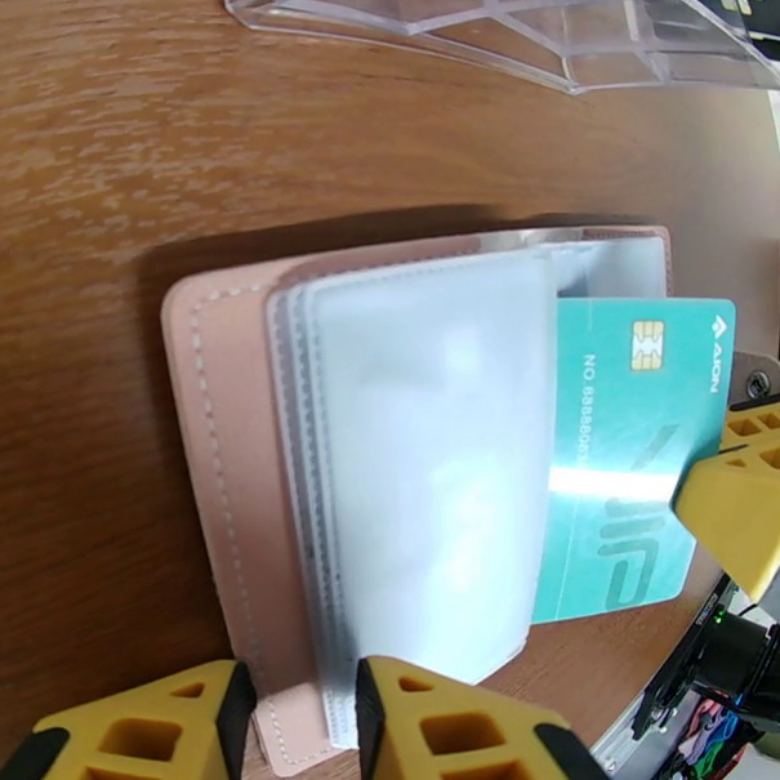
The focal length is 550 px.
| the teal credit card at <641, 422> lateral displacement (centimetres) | 6.9 right |
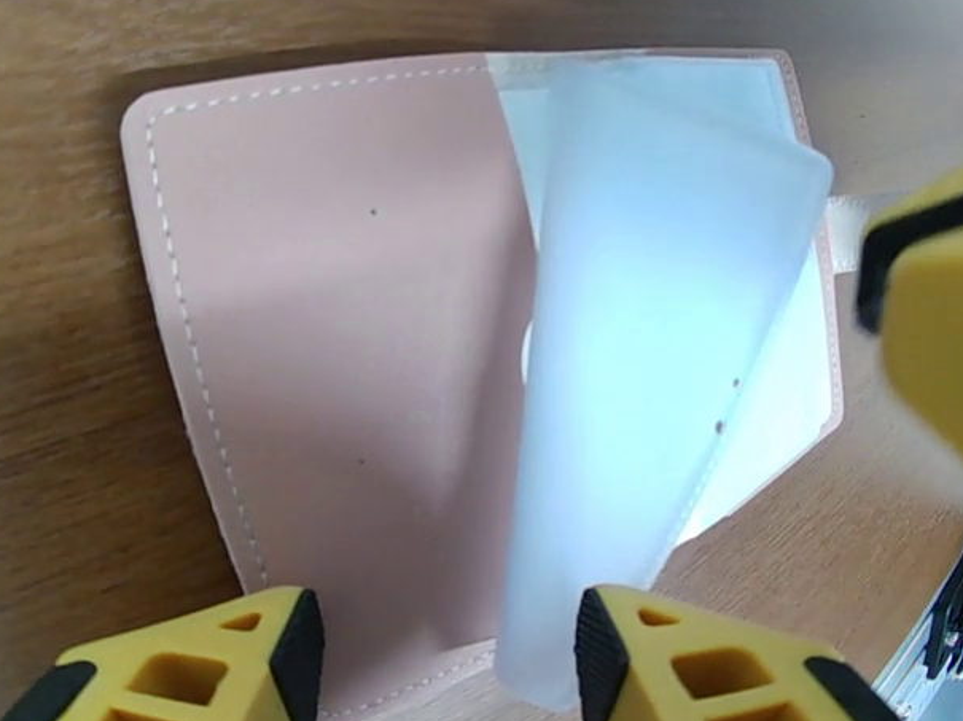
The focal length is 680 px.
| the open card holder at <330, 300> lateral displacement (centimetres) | 2.1 left |
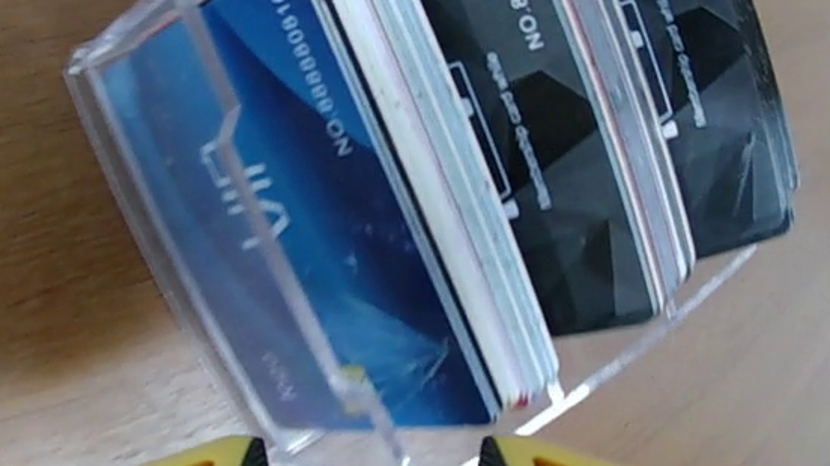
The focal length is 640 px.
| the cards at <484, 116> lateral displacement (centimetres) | 1.3 right |
